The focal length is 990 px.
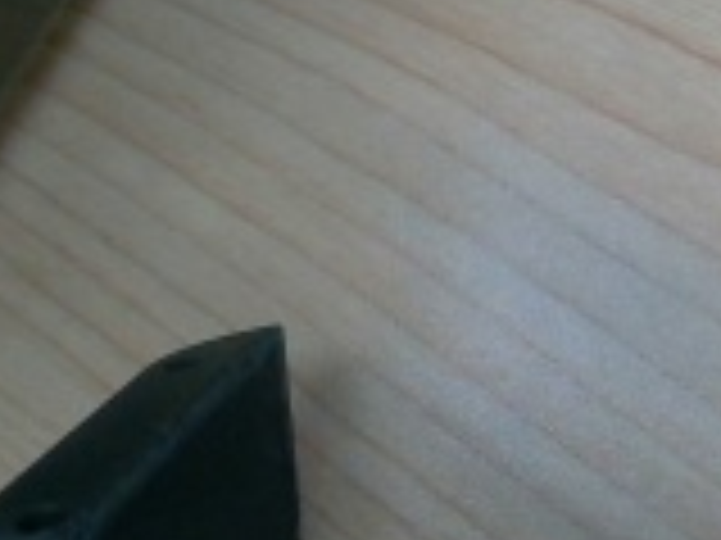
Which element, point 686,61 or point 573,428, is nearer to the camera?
point 573,428

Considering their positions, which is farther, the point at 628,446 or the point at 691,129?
the point at 691,129

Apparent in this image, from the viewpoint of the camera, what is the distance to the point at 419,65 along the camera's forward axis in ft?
0.442

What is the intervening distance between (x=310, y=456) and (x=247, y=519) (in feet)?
0.082

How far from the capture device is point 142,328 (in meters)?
0.121

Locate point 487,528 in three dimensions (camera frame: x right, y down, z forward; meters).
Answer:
(0.013, 0.026, 0.099)

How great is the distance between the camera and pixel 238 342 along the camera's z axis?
0.091 m

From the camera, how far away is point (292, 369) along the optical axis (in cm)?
11.5

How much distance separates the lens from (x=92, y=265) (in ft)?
0.416

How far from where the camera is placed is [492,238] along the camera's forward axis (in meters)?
0.118

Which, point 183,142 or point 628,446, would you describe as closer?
point 628,446

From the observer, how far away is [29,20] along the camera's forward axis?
0.151 metres

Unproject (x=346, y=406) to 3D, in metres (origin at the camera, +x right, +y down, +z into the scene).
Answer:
(-0.001, 0.015, 0.110)

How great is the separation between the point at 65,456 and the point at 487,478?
4.4 cm

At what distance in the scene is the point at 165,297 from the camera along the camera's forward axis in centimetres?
12.2

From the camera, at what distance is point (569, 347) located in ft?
0.355

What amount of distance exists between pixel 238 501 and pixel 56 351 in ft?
0.154

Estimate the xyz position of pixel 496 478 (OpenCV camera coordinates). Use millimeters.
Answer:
(14, 22, 102)

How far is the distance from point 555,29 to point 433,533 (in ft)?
0.233

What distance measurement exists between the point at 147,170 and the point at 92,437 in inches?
2.47
